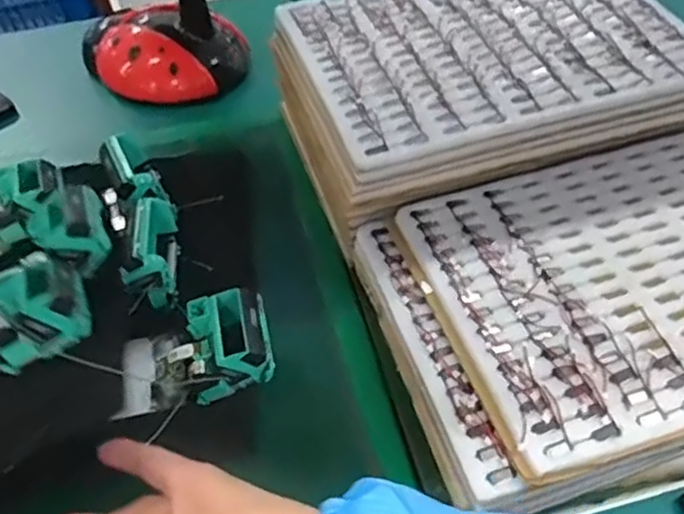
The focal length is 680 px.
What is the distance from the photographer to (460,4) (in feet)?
2.063

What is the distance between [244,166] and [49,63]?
0.339m

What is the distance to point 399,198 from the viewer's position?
52.5 centimetres

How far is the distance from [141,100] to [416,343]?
499mm

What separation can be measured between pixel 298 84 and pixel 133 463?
1.116 feet

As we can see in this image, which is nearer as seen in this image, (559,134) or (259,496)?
(259,496)

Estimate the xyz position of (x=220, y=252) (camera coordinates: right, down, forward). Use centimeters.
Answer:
(-10.3, -0.2, 59.1)

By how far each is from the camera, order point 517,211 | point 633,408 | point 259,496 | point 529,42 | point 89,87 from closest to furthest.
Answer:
point 259,496 → point 633,408 → point 517,211 → point 529,42 → point 89,87

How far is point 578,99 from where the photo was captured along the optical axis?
529mm

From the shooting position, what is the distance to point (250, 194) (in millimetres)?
641

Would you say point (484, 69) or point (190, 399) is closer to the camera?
point (190, 399)

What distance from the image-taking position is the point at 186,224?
60.3cm

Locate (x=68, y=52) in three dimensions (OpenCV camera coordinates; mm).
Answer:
(-327, -240, 855)

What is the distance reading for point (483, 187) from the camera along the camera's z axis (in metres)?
0.549

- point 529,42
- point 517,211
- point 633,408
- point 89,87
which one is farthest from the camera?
point 89,87

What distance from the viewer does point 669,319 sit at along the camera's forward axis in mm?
442

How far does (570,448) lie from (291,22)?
0.429 meters

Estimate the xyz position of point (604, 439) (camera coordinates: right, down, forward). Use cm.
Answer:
(15.3, 10.7, 38.6)

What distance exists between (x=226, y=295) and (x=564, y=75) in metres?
0.315

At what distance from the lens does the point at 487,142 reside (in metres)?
0.514

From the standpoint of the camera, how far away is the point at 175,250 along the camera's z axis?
1.914 feet

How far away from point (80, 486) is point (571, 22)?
531mm
